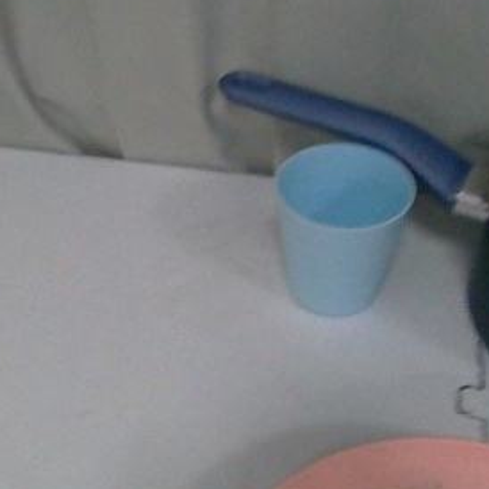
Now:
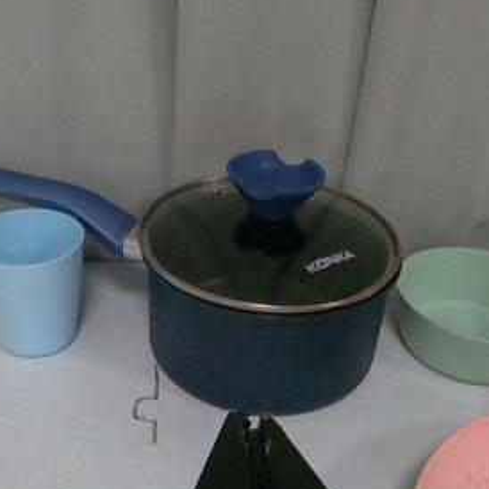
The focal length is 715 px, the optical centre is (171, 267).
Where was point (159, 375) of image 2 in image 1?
[485, 359]
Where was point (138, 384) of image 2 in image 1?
[458, 367]
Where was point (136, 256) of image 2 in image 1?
[473, 215]
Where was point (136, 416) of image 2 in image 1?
[461, 410]
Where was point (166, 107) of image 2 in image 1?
out of view
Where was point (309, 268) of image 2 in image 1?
out of view
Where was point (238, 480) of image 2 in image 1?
on the gripper
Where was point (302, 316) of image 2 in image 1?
out of view
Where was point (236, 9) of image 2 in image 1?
out of view
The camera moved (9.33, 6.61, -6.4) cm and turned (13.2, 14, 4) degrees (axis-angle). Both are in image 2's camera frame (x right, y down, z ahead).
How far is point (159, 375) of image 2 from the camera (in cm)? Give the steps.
Match in image 1: (485, 359)
Lens distortion: small
Corrected for the turn = (485, 359) rotated by (-13.2, -14, -4) degrees = (315, 505)
Parallax in x = 315 - 159 = 156 px
Pixels from centre = 315 - 171 = 144 px
Depth = (focal length * move right - pixels from centre * move ahead) / parallax = (715 * 9.33 - 144 * (-6.4)) / 156 = (6670.95 - (-921.6)) / 156 = 7592.55 / 156 = 48.7 cm
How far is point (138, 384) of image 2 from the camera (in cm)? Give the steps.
Match in image 1: (458, 367)
Lens distortion: small
Corrected for the turn = (458, 367) rotated by (-13.2, -14, -4) degrees = (291, 517)
Parallax in x = 291 - 138 = 153 px
Pixels from centre = 291 - 171 = 120 px
Depth = (focal length * move right - pixels from centre * move ahead) / parallax = (715 * 9.33 - 120 * (-6.4)) / 153 = (6670.95 - (-768)) / 153 = 7438.95 / 153 = 48.6 cm
